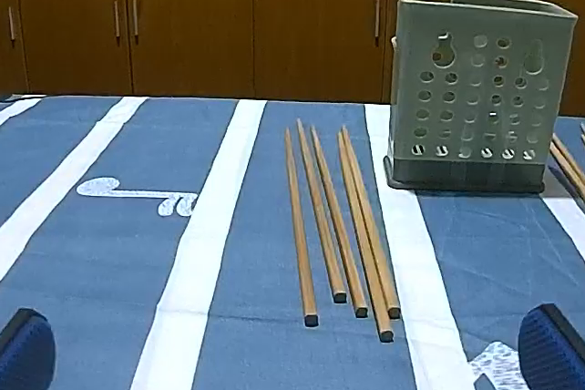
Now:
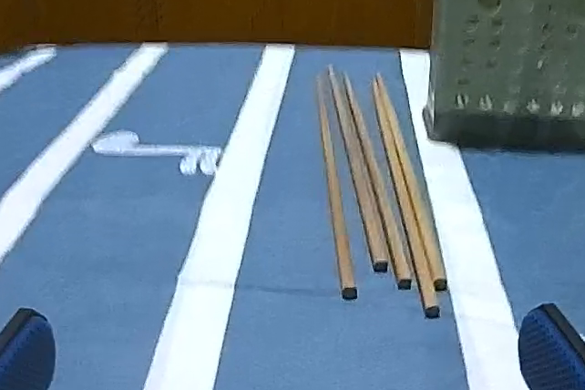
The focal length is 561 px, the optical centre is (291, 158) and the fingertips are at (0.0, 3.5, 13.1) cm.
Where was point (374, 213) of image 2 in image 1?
[335, 251]
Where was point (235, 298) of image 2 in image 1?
[208, 325]
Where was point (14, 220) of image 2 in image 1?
[4, 253]
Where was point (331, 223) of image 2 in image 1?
[296, 260]
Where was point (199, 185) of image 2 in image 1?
[176, 226]
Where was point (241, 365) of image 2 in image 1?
[213, 383]
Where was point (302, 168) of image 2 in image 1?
[270, 211]
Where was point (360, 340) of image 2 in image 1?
[321, 361]
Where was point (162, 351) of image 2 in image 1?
[142, 370]
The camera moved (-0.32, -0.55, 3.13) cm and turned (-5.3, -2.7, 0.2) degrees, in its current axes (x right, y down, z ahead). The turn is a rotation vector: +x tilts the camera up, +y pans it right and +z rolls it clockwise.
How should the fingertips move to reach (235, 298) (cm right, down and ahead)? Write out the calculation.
Same point in image 1: (208, 325)
Lens distortion: too large to triangulate
Depth by eye ~ 25.8 cm
Right of the camera ~ -2.6 cm
Down from the camera ~ 6.6 cm
From the fingertips = (right, down, depth) - fingertips = (-2.6, 6.6, 25.8) - (0.0, 3.5, 13.1) = (-2.6, 3.1, 12.7) cm
If I closed now, would that point be between the fingertips? no
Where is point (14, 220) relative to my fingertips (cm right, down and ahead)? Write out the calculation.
Same point in image 1: (4, 253)
Lens distortion: too large to triangulate
Depth by eye ~ 30.6 cm
Right of the camera ~ -16.6 cm
Down from the camera ~ 3.7 cm
From the fingertips = (right, down, depth) - fingertips = (-16.6, 3.7, 30.6) - (0.0, 3.5, 13.1) = (-16.6, 0.2, 17.5) cm
If I closed now, would that point be between the fingertips? no
